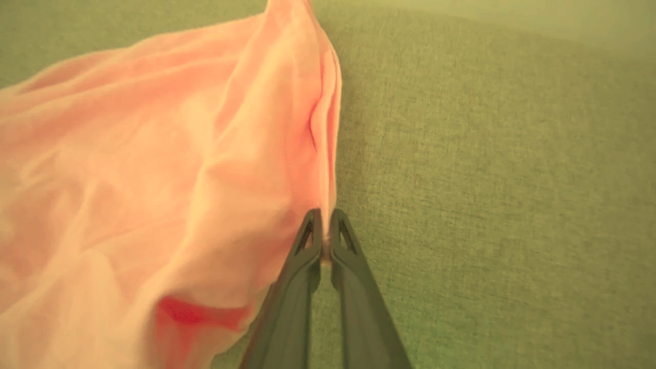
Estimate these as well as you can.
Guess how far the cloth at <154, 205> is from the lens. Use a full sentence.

From the viewpoint of this photo, the cloth at <154, 205> is 11.9 centimeters away.

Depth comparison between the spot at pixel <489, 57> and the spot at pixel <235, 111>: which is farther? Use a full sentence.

Depth comparison of the spot at pixel <489, 57> and the spot at pixel <235, 111>: the farther is the spot at pixel <489, 57>.

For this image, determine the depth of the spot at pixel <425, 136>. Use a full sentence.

The photo places the spot at pixel <425, 136> at a depth of 14.6 centimeters.

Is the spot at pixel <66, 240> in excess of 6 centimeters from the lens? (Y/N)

Y.

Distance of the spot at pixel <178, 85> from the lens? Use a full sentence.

The camera depth at the spot at pixel <178, 85> is 14.3 centimeters.

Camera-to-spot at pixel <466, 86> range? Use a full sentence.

From where the picture was taken, the spot at pixel <466, 86> is about 16.1 centimeters away.

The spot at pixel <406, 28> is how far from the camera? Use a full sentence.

The estimated depth of the spot at pixel <406, 28> from the camera is 18.5 centimeters.

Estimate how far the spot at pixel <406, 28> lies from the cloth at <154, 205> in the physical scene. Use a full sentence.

distance from the cloth at <154, 205> to the spot at pixel <406, 28> is roughly 20.1 centimeters

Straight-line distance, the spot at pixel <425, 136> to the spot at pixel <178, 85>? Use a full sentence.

The estimated distance from the spot at pixel <178, 85> to the spot at pixel <425, 136> is 14.5 centimeters.

